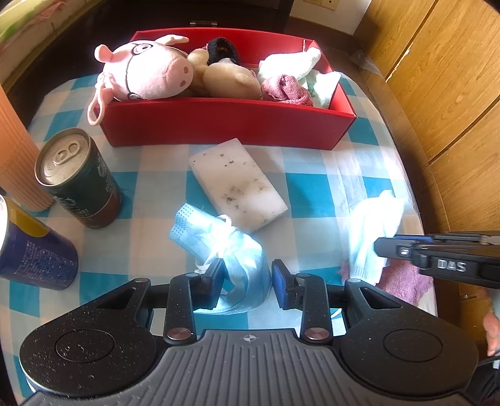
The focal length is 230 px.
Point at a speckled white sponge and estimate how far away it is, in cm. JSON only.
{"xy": [240, 192], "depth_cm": 22.4}
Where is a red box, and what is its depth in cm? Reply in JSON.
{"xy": [177, 120], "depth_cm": 21.9}
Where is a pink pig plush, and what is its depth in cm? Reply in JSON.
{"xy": [141, 68], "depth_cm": 15.7}
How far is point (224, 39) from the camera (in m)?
0.24
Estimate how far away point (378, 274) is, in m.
0.21
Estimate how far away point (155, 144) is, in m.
0.25
